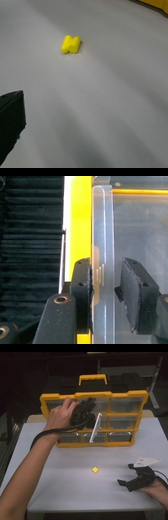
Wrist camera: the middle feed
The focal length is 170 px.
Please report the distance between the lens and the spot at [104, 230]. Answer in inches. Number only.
4.5
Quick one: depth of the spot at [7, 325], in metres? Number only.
0.062
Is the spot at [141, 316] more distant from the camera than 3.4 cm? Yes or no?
yes
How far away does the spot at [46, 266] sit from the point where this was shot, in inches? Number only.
76.5
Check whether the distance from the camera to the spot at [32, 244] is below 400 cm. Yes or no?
yes
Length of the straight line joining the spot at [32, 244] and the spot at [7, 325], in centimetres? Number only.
198.6
